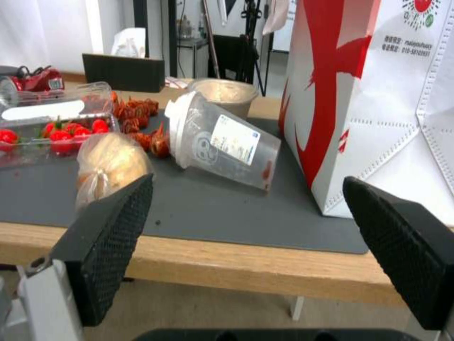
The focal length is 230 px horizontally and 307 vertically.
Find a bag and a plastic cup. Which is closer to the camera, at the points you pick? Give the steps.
Bag: pixel (368, 103), depth ≈ 24.5 cm
Plastic cup: pixel (212, 140), depth ≈ 31.2 cm
Compare the depths: 24.5 < 31.2
Answer: bag
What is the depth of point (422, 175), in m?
0.269
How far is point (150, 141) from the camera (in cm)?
39.6
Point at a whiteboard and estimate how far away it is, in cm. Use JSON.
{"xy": [278, 45], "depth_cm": 246.1}
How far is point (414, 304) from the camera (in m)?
0.077
